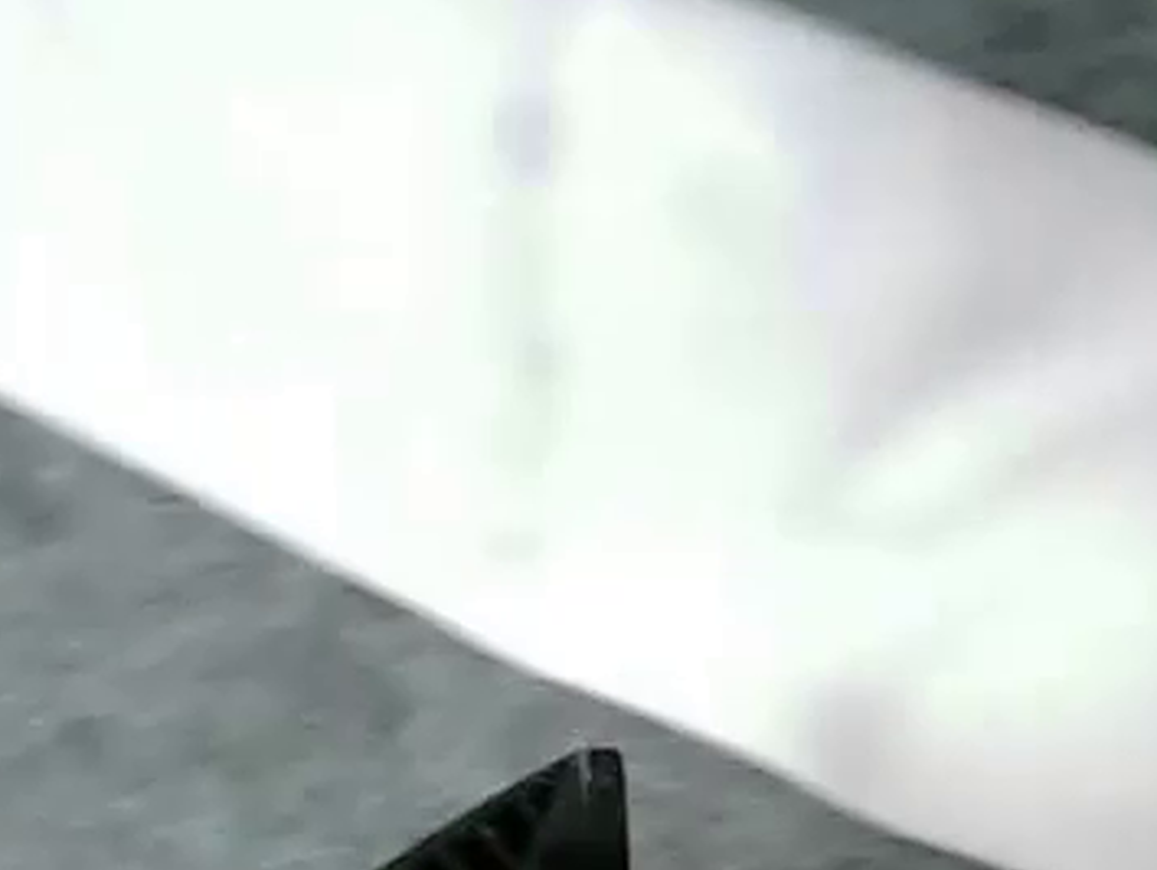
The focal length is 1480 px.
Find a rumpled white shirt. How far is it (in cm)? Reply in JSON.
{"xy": [753, 413], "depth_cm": 19.0}
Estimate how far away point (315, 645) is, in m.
0.210
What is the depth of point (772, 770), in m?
0.220
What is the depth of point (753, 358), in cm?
18.7
